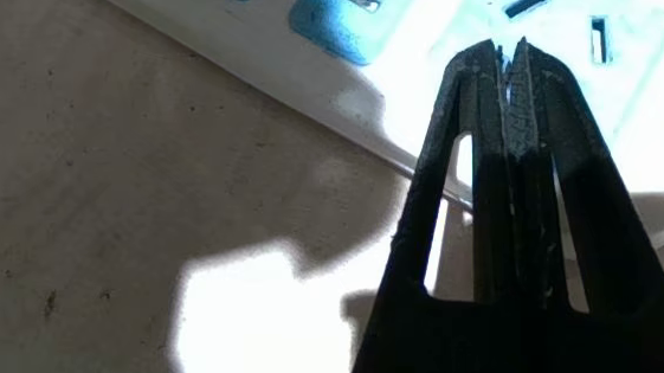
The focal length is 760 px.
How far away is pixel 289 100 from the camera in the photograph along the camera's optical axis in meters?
0.123

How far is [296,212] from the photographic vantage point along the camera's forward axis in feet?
0.457

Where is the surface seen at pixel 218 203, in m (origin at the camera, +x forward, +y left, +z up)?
(0.143, 0.020, -0.003)

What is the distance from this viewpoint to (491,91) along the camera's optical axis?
0.105 m

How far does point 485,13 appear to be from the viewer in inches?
4.46

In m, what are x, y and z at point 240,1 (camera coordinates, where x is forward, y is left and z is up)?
(0.122, 0.014, 0.030)

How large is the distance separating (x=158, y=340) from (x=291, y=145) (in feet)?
0.135

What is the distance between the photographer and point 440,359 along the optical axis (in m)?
0.075

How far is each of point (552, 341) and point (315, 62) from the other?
60 millimetres

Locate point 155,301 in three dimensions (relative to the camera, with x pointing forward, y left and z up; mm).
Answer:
(143, 30, -20)

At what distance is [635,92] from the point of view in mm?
108

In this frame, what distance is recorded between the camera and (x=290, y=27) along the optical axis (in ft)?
0.391

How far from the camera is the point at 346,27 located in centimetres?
11.7

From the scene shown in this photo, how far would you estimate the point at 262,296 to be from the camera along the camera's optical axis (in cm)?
13.9
